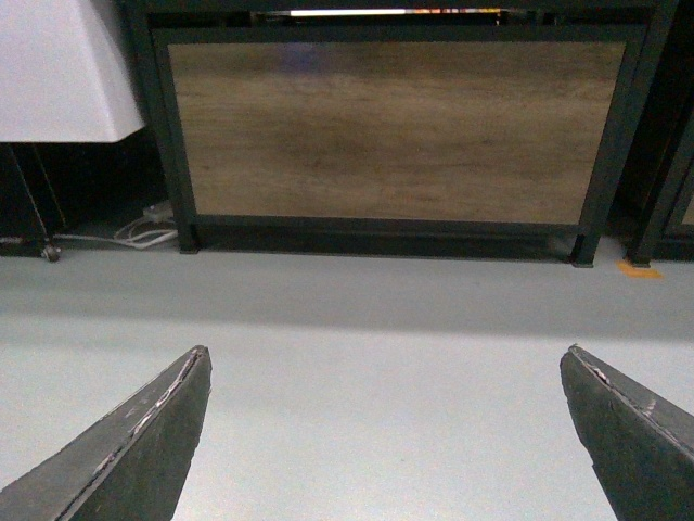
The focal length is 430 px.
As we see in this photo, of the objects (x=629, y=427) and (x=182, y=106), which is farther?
(x=182, y=106)

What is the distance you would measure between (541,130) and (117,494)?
41.42 inches

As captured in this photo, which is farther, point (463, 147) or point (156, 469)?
point (463, 147)

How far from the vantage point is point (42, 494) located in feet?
0.20

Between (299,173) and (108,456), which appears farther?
(299,173)

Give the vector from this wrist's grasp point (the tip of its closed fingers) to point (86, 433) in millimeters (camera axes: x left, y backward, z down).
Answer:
(52, 28, 6)

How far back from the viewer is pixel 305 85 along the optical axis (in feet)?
3.08

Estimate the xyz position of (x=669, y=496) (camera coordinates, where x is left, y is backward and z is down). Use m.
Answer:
(-0.054, -0.071, 0.038)

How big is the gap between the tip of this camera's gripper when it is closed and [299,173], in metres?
0.98

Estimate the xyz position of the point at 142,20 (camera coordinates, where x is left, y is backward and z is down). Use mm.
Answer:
(441, -922, -530)

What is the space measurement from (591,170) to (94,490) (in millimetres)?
1130

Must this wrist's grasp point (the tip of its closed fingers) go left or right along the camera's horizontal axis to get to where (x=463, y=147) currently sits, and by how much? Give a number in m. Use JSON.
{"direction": "right", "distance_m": 0.256}

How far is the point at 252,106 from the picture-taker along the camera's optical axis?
3.196 feet

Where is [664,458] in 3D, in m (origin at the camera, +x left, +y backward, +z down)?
(-0.053, -0.072, 0.032)

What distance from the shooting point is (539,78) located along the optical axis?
897 mm

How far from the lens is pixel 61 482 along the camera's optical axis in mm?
62

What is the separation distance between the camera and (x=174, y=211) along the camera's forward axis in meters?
1.14

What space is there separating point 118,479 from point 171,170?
1.12 meters

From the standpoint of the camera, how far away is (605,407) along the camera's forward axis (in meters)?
0.08

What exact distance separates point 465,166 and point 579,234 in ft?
1.21

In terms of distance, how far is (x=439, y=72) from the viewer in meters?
0.90

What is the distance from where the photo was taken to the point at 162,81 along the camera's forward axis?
974 millimetres

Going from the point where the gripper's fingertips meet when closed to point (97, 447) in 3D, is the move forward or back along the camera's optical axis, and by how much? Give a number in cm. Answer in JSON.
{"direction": "back", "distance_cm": 3.2}

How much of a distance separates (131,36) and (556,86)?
37.35 inches

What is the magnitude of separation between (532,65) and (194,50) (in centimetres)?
71.4
